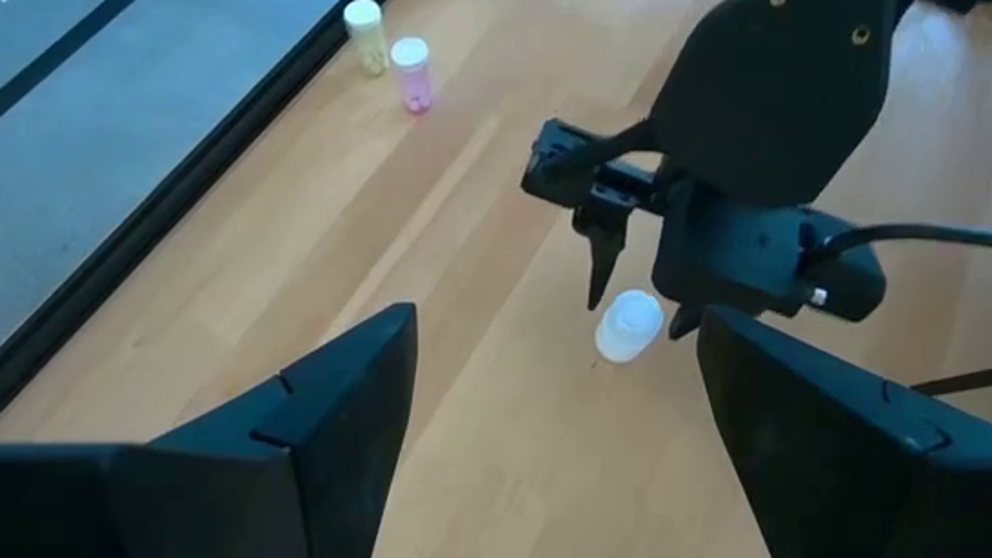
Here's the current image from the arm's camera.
Name the side of the yellow bottle at pixel 364,35 where the white bottle at pixel 627,326 isn't, left or right.
Answer:
left
Would pushing the yellow bottle at pixel 364,35 toward the white bottle at pixel 627,326 send it rightward in this image?
Answer:
yes
